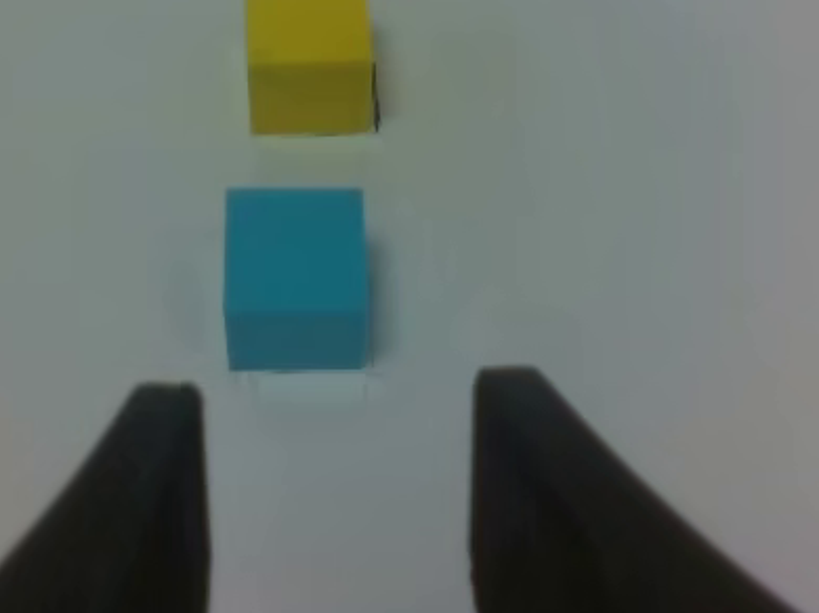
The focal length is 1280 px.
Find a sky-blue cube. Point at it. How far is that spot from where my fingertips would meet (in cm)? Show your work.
Where the fingertips would meet: at (312, 435), depth ≈ 12.0 cm
Sky-blue cube: at (297, 276), depth ≈ 36.4 cm
Forward = object depth - fingertip depth = 36.4 - 12.0 = 24.4 cm
Right of the fingertips ≈ 0.1 cm
Down from the fingertips ≈ 1.5 cm
Distance = sqrt(forward^2 + right^2 + down^2) = sqrt(24.4^2 + 0.1^2 + 1.5^2) = 24.4 cm
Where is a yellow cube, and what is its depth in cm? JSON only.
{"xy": [307, 47], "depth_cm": 41.3}
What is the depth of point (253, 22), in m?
0.419
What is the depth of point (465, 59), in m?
0.462
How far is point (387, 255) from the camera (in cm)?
41.4
